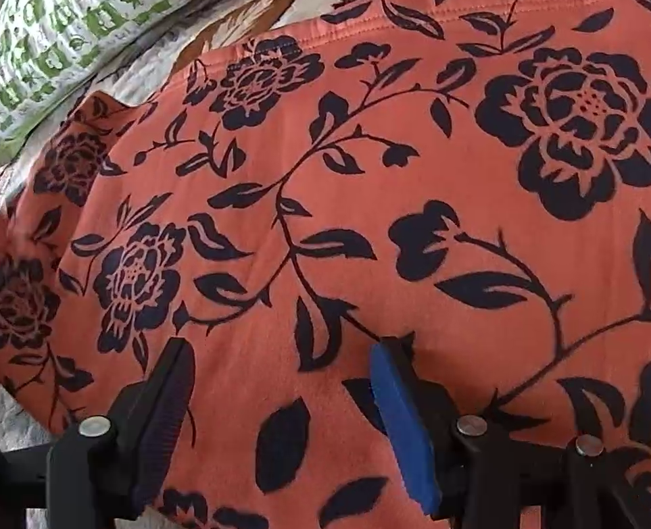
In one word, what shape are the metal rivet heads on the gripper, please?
Round
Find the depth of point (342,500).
approximately 11.2 cm
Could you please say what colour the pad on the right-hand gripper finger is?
Bright blue
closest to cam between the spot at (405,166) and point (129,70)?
the spot at (405,166)
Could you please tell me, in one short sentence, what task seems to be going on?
The gripper seems to be about to handle a large piece of patterned fabric.
